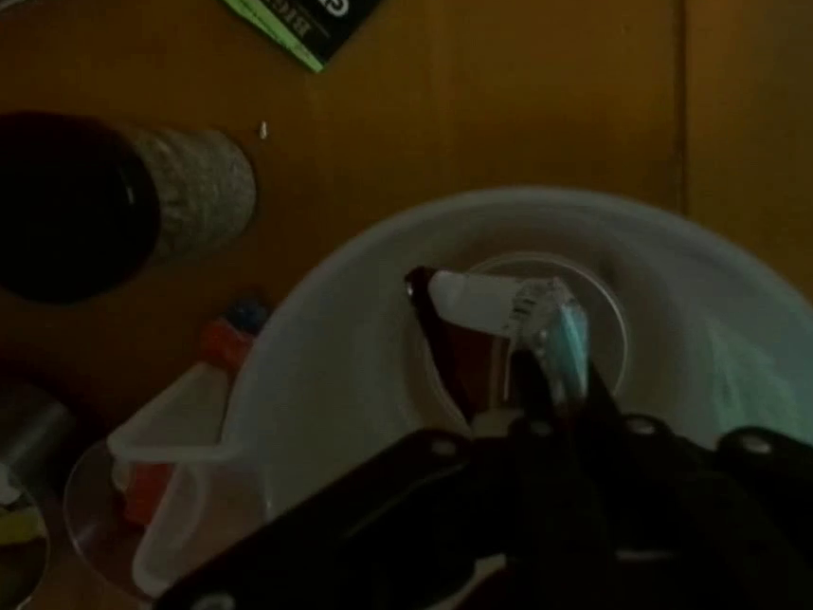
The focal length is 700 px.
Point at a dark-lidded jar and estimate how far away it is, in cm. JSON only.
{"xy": [94, 198], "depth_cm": 15.9}
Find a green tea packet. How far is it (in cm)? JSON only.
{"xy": [308, 2], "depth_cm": 22.7}
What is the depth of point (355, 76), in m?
0.232
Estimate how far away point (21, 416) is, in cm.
25.0
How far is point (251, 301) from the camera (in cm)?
25.2
